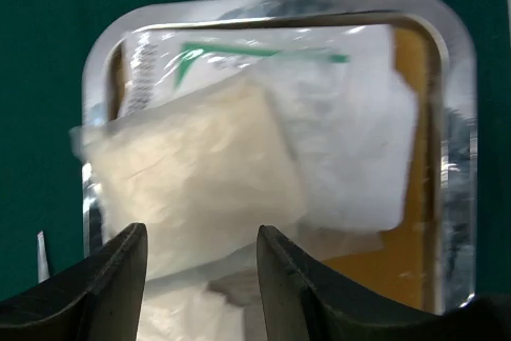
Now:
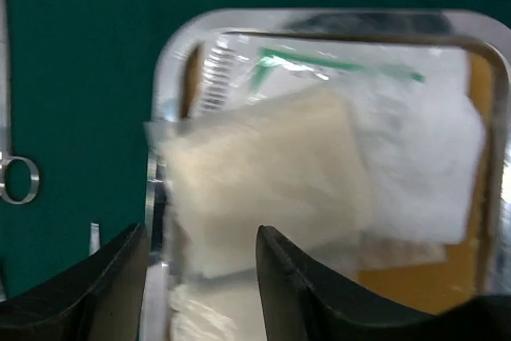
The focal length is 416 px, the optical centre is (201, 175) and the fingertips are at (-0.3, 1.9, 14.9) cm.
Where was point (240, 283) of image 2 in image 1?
[181, 284]
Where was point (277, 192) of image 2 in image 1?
[204, 188]
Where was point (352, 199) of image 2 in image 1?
[282, 191]
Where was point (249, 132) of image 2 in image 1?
[172, 129]
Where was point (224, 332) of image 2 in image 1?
[169, 333]
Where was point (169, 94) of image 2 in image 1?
[98, 97]
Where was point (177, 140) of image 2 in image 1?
[105, 144]
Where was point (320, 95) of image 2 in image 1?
[238, 85]
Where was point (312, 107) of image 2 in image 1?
[231, 99]
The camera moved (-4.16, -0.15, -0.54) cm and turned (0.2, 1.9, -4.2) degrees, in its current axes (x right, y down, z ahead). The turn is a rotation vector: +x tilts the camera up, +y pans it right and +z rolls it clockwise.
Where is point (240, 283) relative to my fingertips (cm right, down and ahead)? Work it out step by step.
Same point in image 1: (181, 284)
Lens distortion: small
Corrected for the turn = (181, 284) rotated by (-0.2, -1.9, 4.2) degrees = (159, 284)
Disparity in x = 159 − 240 = -81 px
Pixels from centre = 159 − 201 = -42 px
Depth = (focal length × move right − pixels from centre × move ahead) ÷ disparity = (416 × (-4.16) − (-42) × (-0.54)) ÷ (-81) = (-1730.56 − 22.68) ÷ (-81) = -1753.24 ÷ (-81) = 21.6 cm
Right of the camera = (x − centre x) × depth ÷ focal length = (240 − 201) × 21.6 ÷ 416 = 2.0 cm
Down from the camera = (y − centre y) × depth ÷ focal length = (283 − 175) × 21.6 ÷ 416 = 5.6 cm
From the fingertips = (right, down, depth) − fingertips = (2.0, 5.6, 21.6) − (-0.3, 1.9, 14.9) = (2.3, 3.7, 6.7) cm
Between the fingers? no
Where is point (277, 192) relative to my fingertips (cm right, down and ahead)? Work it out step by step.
Same point in image 1: (204, 188)
Lens distortion: small
Corrected for the turn = (204, 188) rotated by (-0.2, -1.9, 4.2) degrees = (189, 189)
Disparity in x = 189 − 277 = -88 px
Pixels from centre = 189 − 201 = -12 px
Depth = (focal length × move right − pixels from centre × move ahead) ÷ disparity = (416 × (-4.16) − (-12) × (-0.54)) ÷ (-88) = (-1730.56 − 6.48) ÷ (-88) = -1737.04 ÷ (-88) = 19.7 cm
Right of the camera = (x − centre x) × depth ÷ focal length = (277 − 201) × 19.7 ÷ 416 = 3.6 cm
Down from the camera = (y − centre y) × depth ÷ focal length = (192 − 175) × 19.7 ÷ 416 = 0.8 cm
From the fingertips = (right, down, depth) − fingertips = (3.6, 0.8, 19.7) − (-0.3, 1.9, 14.9) = (3.9, -1.1, 4.8) cm
Between the fingers? no
